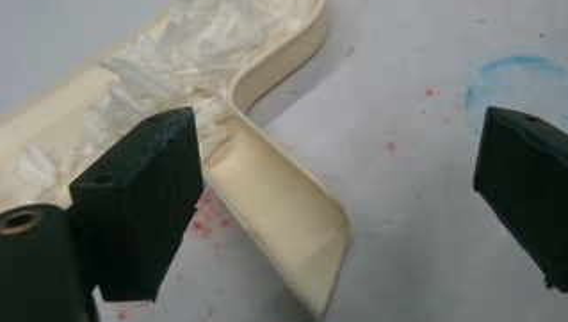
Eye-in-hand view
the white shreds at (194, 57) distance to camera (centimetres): 16.1
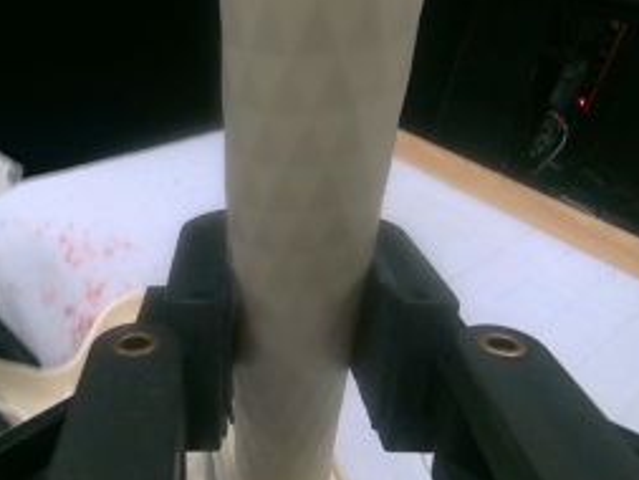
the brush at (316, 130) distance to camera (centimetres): 6.7
